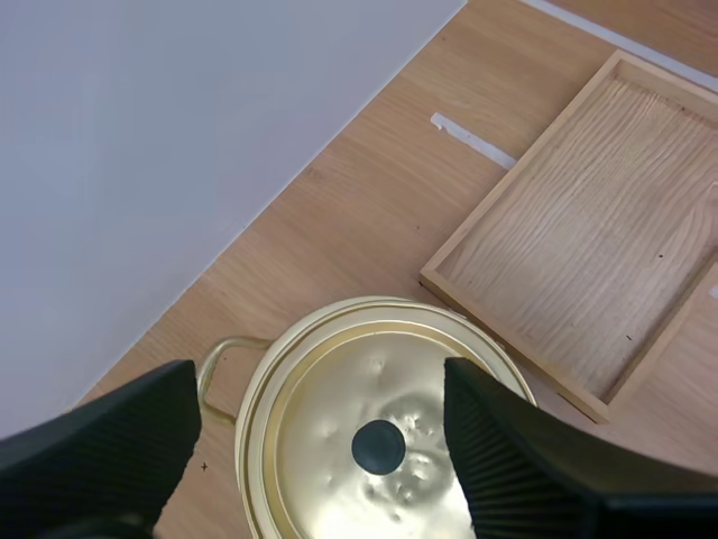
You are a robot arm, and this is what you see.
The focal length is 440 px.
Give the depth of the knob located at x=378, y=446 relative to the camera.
Approx. 22.1 centimeters.
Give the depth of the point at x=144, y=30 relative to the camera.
Approx. 21.0 centimeters.
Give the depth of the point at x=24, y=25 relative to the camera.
Approx. 17.4 centimeters.
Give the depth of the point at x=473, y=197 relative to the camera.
Approx. 36.5 centimeters.
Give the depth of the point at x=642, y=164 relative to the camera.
Approx. 34.5 centimeters.
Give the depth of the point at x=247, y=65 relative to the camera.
Approx. 27.2 centimeters.
